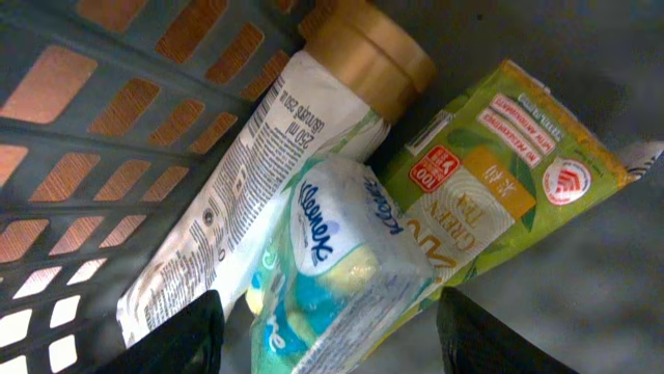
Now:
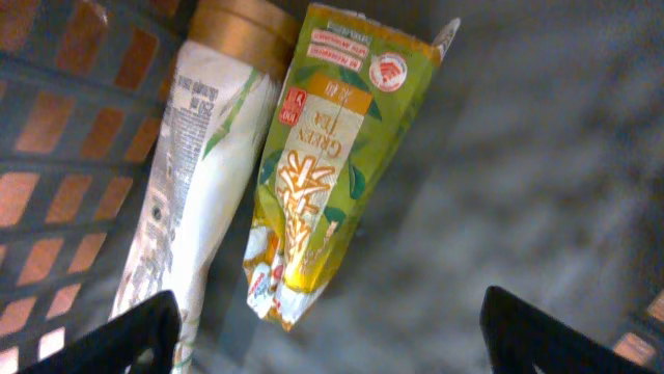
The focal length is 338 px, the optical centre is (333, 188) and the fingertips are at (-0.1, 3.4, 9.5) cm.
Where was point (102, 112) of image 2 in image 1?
[183, 103]
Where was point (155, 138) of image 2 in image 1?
[226, 134]
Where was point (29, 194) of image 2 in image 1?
[87, 172]
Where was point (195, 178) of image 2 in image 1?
[266, 208]
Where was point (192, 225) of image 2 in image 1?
[245, 256]
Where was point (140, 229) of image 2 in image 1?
[184, 222]
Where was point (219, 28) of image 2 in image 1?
[347, 52]
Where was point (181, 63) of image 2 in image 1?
[288, 76]
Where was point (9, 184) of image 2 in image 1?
[70, 161]
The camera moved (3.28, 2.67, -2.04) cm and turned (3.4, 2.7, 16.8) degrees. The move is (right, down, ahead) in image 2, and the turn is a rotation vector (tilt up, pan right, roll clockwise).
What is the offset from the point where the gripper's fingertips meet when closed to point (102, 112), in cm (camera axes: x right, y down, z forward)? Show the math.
Same point in image 1: (183, 103)
Lens distortion: small
Without the rotation = (183, 103) rotated by (-3.4, -2.7, -16.8) degrees = (150, 172)
Disparity in y = 172 − 112 = 60 px
Pixels from centre = 172 − 188 = -16 px
Depth = (focal length × move down − pixels from centre × move ahead) / disparity = (338 × 2.67 − (-16) × (-2.04)) / 60 = (902.46 − 32.64) / 60 = 869.82 / 60 = 14.5 cm
Right of the camera ≈ -10.1 cm
Down from the camera ≈ -3.3 cm
Offset = (right, down, depth) − fingertips = (-10.1, -3.3, 14.5) − (-0.1, 3.4, 9.5) = (-10.0, -6.7, 5.0) cm
Between the fingers? no
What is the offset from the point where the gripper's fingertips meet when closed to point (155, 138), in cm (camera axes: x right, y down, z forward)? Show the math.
Same point in image 1: (226, 134)
Lens distortion: small
Without the rotation = (226, 134) rotated by (-3.4, -2.7, -16.8) degrees = (201, 189)
Disparity in y = 189 − 138 = 51 px
Pixels from centre = 189 − 188 = 1 px
Depth = (focal length × move down − pixels from centre × move ahead) / disparity = (338 × 2.67 − 1 × (-2.04)) / 51 = (902.46 − (-2.04)) / 51 = 904.5 / 51 = 17.7 cm
Right of the camera = (x − centre x) × depth / focal length = (155 − 333) × 17.7 / 338 = -9.3 cm
Down from the camera = (y − centre y) × depth / focal length = (138 − 188) × 17.7 / 338 = -2.6 cm
Offset = (right, down, depth) − fingertips = (-9.3, -2.6, 17.7) − (-0.1, 3.4, 9.5) = (-9.2, -6.0, 8.2) cm
Between the fingers? no
